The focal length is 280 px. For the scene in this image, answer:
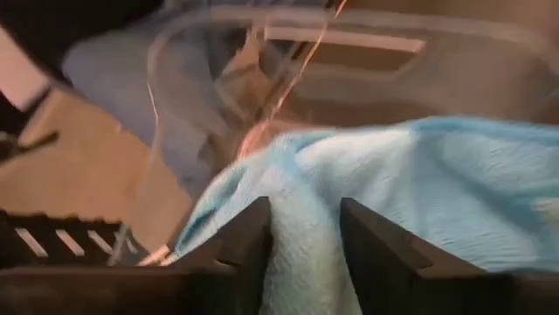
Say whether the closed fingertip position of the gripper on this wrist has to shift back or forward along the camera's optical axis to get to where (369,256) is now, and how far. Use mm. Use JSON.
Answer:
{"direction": "back", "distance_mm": 29}

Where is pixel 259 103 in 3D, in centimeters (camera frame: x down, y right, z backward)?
(-4.9, -1.8, -24.5)

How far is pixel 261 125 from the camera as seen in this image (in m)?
0.24

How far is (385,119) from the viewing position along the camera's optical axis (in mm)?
210

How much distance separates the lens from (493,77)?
0.650ft

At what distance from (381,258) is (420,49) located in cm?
20.0

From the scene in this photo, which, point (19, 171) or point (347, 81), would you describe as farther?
point (19, 171)

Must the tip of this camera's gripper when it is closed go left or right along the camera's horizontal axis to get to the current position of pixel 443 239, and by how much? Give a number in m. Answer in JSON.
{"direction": "right", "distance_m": 0.047}

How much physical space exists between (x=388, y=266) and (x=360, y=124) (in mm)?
158

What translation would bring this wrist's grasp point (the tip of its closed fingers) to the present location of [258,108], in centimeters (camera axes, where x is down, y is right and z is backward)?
(-6.3, -3.0, -13.5)

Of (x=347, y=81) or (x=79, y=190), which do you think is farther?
(x=79, y=190)

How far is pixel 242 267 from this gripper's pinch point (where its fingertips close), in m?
0.06

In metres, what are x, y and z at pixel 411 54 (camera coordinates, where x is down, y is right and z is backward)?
(-0.082, 0.102, -0.219)

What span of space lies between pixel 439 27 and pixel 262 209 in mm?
218

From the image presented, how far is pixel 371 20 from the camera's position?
23.6cm

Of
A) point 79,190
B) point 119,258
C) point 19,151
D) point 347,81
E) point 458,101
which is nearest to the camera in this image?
point 458,101

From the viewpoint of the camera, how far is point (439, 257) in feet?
0.20

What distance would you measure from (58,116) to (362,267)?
1.90 meters

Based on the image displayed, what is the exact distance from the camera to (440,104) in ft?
0.67

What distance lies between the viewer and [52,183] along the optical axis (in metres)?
1.38

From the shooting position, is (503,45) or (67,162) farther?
(67,162)

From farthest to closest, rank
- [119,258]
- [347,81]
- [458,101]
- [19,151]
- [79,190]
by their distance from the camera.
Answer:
[19,151], [79,190], [119,258], [347,81], [458,101]

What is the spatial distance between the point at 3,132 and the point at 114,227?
1624 mm

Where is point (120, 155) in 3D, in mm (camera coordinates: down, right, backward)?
(-22, -754, -1314)

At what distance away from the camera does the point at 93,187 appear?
1.30 meters

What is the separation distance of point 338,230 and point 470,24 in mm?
209

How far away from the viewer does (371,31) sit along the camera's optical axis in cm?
23.3
